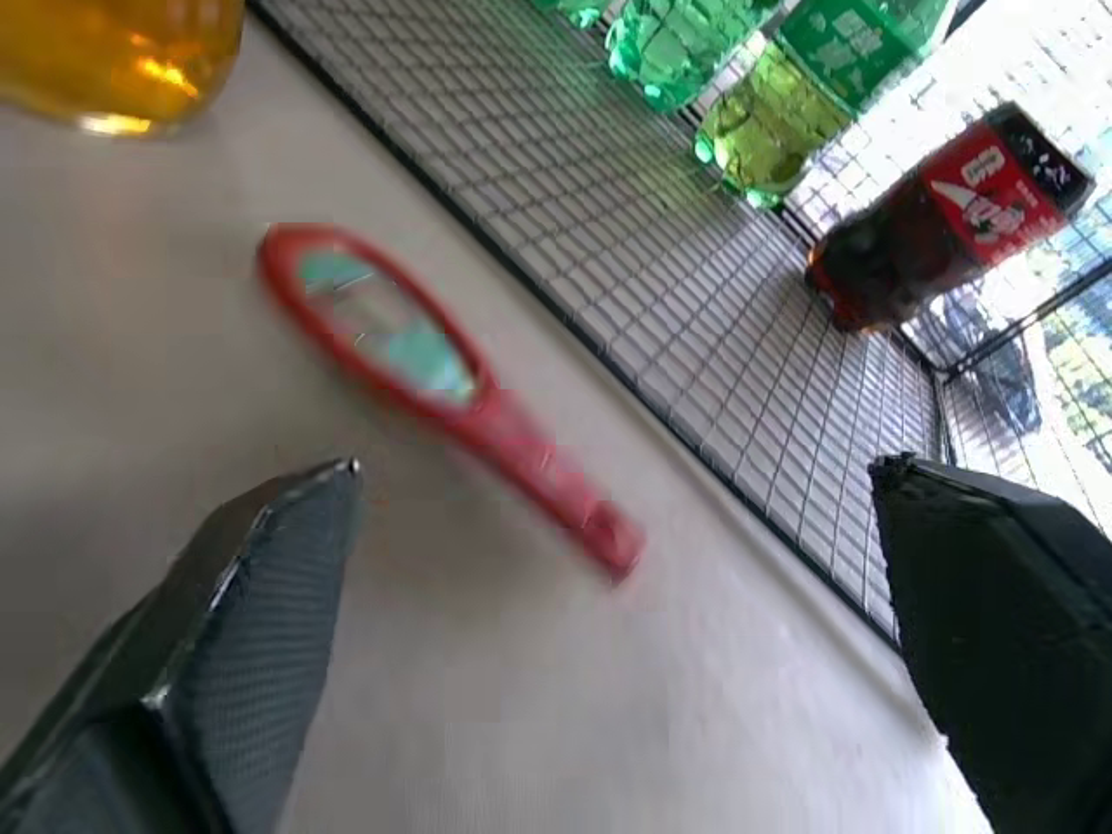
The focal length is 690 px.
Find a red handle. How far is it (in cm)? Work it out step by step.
Pixel: (499, 430)
Edges: (477, 407), (633, 563)
Size in pixels = sqrt((633 - 477)^2 + (563 - 407)^2) = 221 px
Real size ≈ 4.8 cm
Distance = focal length * real size / size in pixels = 690 * 4.8 / 221 = 15.0 cm
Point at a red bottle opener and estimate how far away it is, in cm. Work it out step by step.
Pixel: (350, 296)
Edges: (275, 225), (633, 564)
Size in pixels = sqrt((633 - 275)^2 + (564 - 225)^2) = 493 px
Real size ≈ 10.5 cm
Distance = focal length * real size / size in pixels = 690 * 10.5 / 493 = 14.7 cm
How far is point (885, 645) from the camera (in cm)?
19.6
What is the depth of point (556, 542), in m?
0.139
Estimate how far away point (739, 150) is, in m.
0.353
